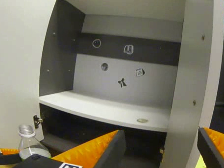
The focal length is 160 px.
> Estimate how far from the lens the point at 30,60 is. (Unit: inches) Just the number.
18.7
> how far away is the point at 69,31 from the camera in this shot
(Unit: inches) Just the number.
25.5
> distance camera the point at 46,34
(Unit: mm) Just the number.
519
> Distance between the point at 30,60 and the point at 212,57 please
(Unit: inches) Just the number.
20.2
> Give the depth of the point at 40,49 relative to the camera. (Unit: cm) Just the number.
50.9
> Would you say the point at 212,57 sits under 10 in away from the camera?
Yes
